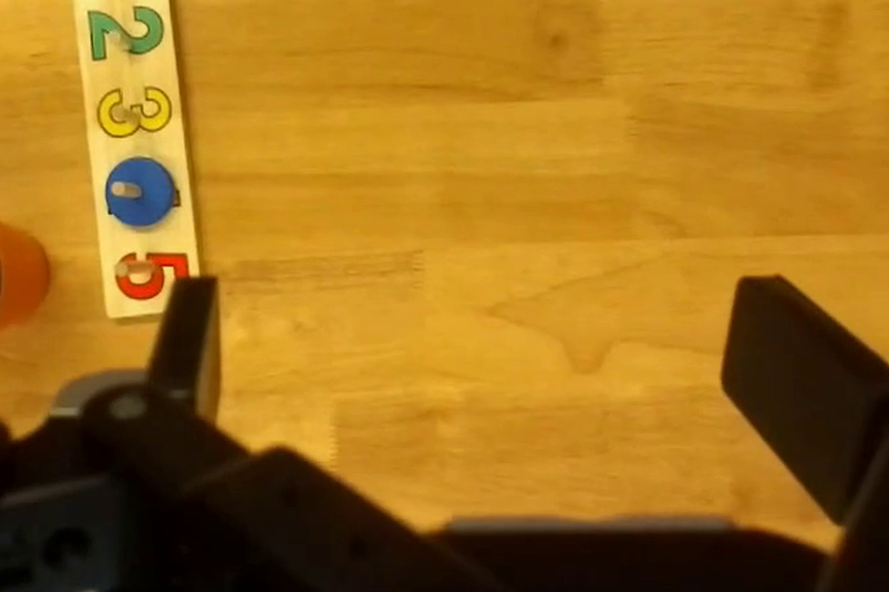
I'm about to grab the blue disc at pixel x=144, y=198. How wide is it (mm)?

about 40 millimeters

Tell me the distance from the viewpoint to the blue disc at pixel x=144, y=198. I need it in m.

about 0.519 meters

